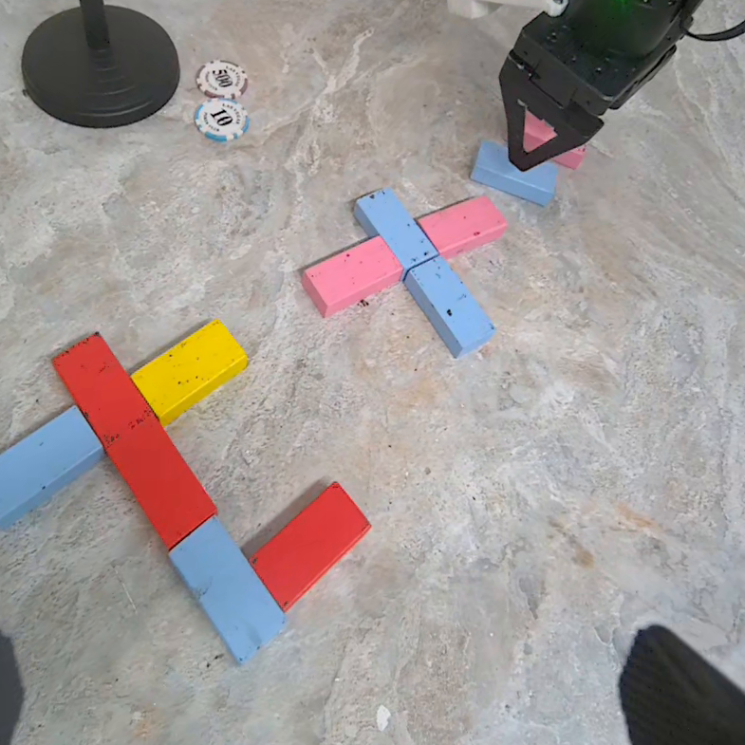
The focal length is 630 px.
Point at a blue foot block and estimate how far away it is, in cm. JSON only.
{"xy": [226, 585], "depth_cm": 30.9}
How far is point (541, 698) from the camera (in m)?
0.314
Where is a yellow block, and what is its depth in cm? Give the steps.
Pixel: (207, 360)
Edges: (148, 401), (234, 338)
Span in the image = sqrt((234 - 148)**2 + (401 - 338)**2) = 107 px
True span ~ 5.8 cm
Distance = focal length * true span / span in the image = 630 * 5.8 / 107 = 34.1 cm
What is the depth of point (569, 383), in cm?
41.0
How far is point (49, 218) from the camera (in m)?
0.417
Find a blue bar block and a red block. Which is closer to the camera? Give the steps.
Blue bar block: pixel (459, 320), depth ~ 40.7 cm
Red block: pixel (314, 541), depth ~ 32.6 cm
Comparison: 32.6 < 40.7
Closer: red block
